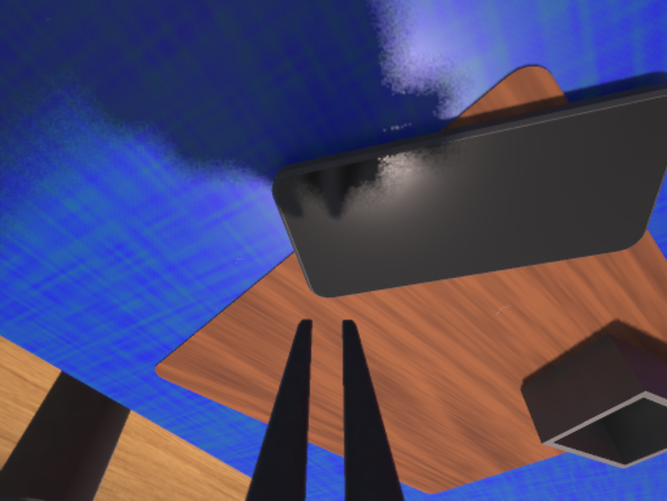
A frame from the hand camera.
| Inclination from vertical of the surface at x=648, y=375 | 0° |
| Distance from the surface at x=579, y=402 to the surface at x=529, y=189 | 5.7 in |
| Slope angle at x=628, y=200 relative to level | 0° |
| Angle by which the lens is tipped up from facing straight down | 40° |
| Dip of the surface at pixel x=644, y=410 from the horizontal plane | 90° |
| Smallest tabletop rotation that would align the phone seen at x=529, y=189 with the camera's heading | 76° |
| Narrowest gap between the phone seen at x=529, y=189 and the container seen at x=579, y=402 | 2.9 in |
